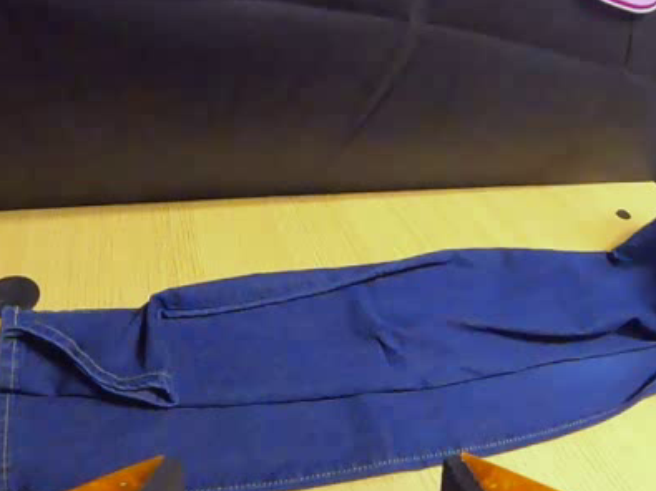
Tell me if point (460, 379) is nearer to the camera than 41 inches.
A) No
B) Yes
B) Yes

Looking at this photo, what's the depth of point (474, 375)?
A) 16.9 inches
B) 8.5 inches
C) 4.3 inches
D) 33.6 inches
A) 16.9 inches

what is distance of point (35, 329) to the camera
A) 13.6 inches
B) 8.3 inches
A) 13.6 inches

what depth is point (567, 58) at
A) 4.2 inches
B) 18.7 inches
C) 8.9 inches
B) 18.7 inches

Which one is more in the foreground, point (334, 488) or point (449, 204)?
A) point (449, 204)
B) point (334, 488)
B) point (334, 488)

Range to point (83, 480)?
A) 48.8 inches
B) 11.8 inches
C) 99.4 inches
D) 24.0 inches
B) 11.8 inches

If I drew a straight line from point (449, 204) to point (35, 329), how long would it be?
A) 40.1 inches
B) 18.3 inches
B) 18.3 inches

